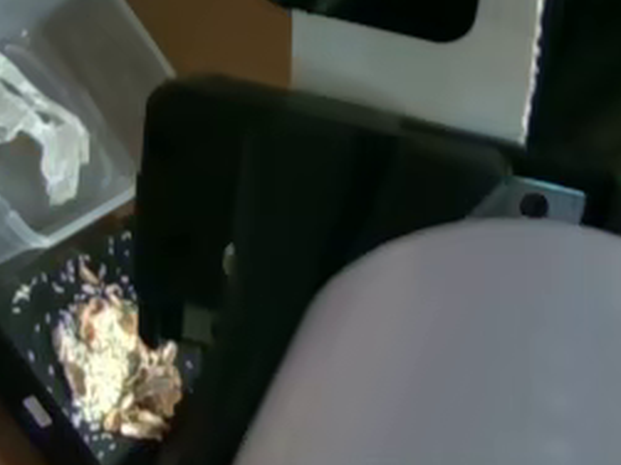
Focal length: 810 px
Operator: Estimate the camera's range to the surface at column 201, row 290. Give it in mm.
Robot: 184 mm.
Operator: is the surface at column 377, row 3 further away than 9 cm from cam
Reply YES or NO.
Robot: YES.
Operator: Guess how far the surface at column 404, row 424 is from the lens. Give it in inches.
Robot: 3.2 in.
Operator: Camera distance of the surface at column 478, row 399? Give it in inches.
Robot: 3.2 in.
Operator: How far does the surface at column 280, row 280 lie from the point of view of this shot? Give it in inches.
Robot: 4.8 in.
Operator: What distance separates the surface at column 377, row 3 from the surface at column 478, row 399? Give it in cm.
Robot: 9.4 cm.
